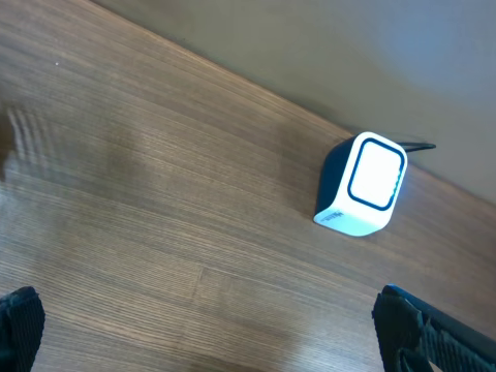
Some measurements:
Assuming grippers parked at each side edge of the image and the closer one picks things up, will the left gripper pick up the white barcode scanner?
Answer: No.
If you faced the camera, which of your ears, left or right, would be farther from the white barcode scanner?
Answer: Right.
